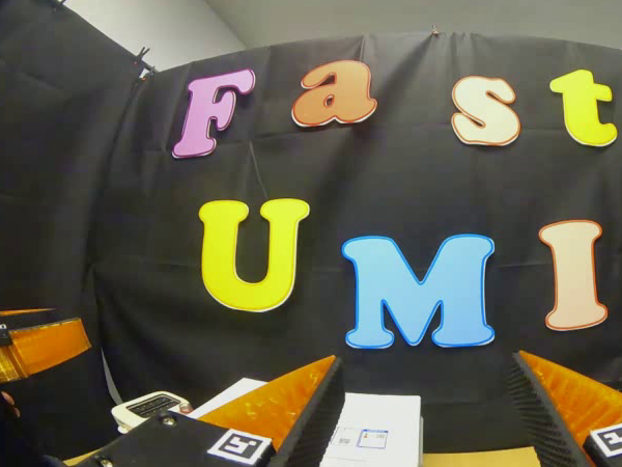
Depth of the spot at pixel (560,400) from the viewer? 3.2 in.
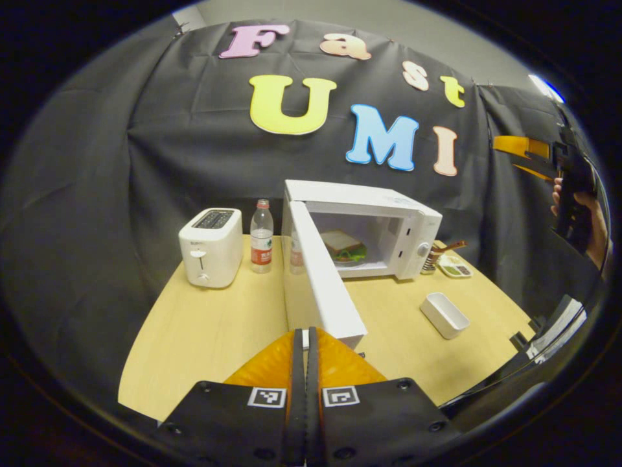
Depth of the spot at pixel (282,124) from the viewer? 27.2 in.
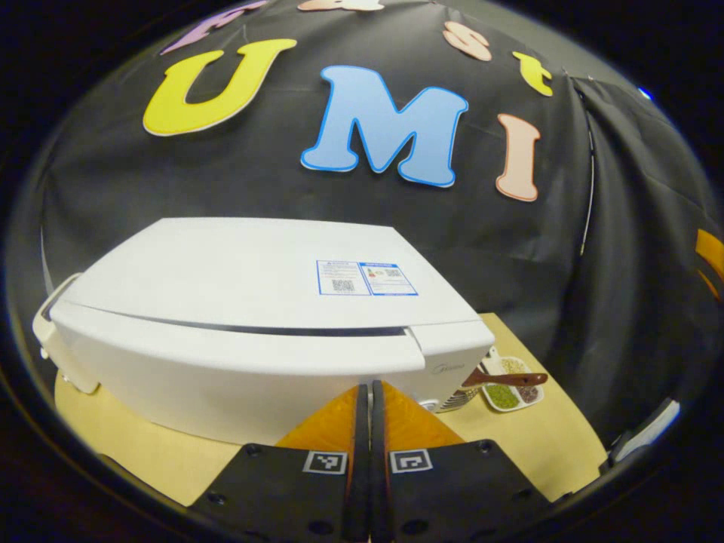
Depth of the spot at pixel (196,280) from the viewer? 7.2 in.
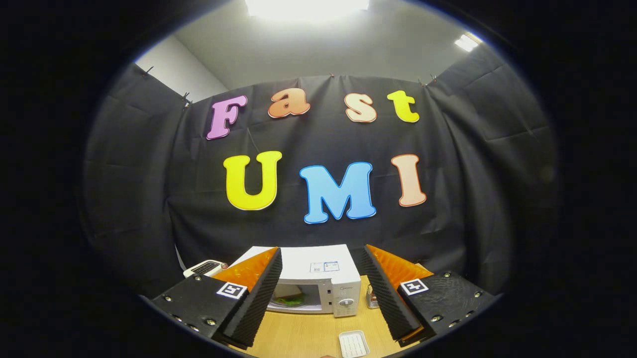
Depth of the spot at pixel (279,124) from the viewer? 30.2 in.
